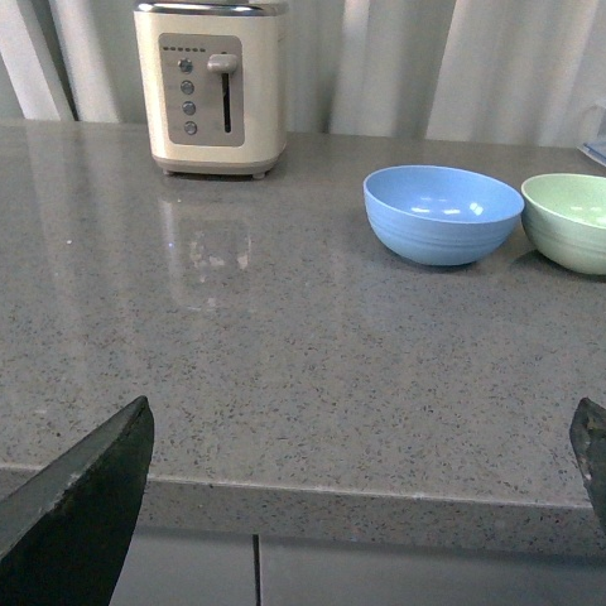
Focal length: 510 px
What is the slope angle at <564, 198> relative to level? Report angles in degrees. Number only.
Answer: 57
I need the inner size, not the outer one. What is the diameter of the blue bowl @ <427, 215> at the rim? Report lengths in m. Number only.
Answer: 0.126
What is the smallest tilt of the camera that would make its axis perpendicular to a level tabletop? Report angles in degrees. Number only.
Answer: 58
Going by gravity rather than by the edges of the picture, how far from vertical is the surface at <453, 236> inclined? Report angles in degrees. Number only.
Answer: 14
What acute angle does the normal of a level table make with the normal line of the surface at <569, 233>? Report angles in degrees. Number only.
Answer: 75
